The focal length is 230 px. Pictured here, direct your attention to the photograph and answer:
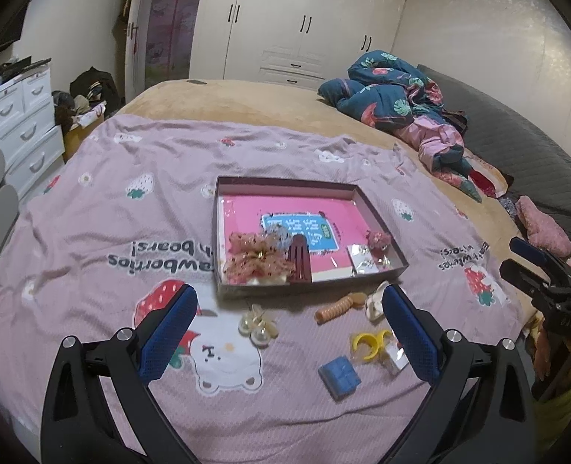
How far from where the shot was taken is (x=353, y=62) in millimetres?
2142

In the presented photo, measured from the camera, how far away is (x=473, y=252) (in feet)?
1.52

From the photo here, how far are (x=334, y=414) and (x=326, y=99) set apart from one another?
1562 mm

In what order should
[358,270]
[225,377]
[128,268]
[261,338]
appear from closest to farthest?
[225,377] < [261,338] < [128,268] < [358,270]

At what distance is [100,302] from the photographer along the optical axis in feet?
0.70

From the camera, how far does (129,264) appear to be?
0.890ft

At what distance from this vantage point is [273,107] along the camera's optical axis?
3.111 ft

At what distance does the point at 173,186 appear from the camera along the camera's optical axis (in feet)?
1.28

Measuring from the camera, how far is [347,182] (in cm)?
54.2

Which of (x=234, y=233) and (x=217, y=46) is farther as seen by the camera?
(x=217, y=46)

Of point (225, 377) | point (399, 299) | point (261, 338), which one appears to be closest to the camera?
point (399, 299)

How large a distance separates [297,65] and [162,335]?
2.82 meters

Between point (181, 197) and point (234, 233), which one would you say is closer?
point (234, 233)

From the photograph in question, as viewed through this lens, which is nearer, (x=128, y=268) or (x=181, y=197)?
(x=128, y=268)

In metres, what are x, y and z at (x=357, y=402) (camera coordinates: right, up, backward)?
(0.084, -0.203, -0.205)

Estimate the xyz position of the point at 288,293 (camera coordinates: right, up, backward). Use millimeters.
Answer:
(4, -83, -299)

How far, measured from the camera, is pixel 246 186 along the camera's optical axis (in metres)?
0.43

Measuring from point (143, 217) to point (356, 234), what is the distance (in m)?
0.38

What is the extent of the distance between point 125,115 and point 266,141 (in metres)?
0.51

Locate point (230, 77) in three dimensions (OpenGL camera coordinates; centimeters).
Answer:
(-62.3, 170.7, -206.5)

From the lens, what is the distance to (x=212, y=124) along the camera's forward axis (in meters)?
0.60

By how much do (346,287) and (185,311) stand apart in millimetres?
271

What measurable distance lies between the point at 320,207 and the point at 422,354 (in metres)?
0.41
